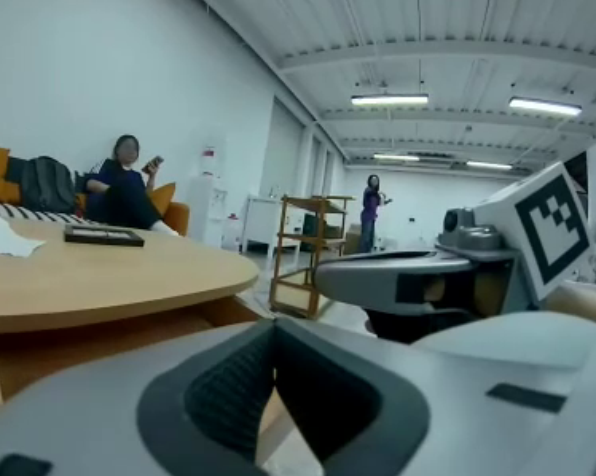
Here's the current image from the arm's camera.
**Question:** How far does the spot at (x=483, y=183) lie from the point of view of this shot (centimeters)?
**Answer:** about 490.7 centimeters

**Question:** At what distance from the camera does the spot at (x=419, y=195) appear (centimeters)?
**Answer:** about 531.5 centimeters

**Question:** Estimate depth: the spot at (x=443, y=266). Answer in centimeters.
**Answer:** about 12.7 centimeters

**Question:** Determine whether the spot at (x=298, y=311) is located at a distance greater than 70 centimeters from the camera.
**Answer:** yes

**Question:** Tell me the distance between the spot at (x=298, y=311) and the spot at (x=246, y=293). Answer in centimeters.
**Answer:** about 43.5 centimeters

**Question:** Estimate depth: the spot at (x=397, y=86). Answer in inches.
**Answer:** about 129.5 inches

